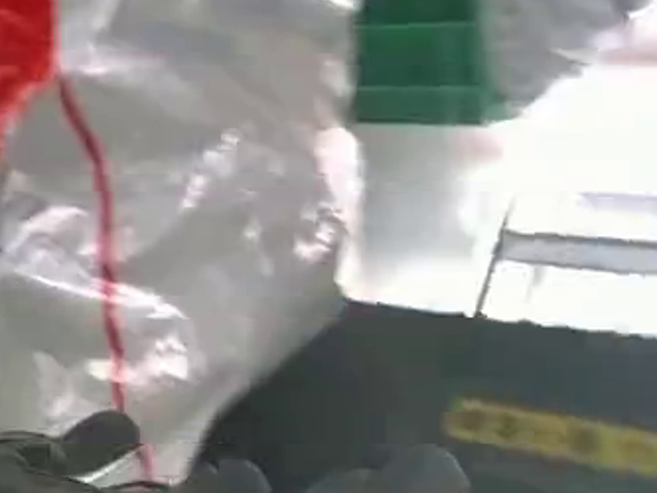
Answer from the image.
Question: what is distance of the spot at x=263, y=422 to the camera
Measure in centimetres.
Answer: 41.6cm.

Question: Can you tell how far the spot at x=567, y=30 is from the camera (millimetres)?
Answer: 621mm.

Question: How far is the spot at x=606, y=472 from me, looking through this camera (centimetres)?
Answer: Roughly 36.6cm.

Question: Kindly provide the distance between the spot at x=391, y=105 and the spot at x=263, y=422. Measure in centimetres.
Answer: Best guess: 27.9cm.

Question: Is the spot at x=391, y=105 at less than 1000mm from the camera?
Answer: yes

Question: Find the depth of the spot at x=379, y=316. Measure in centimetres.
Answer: Around 45.4cm.

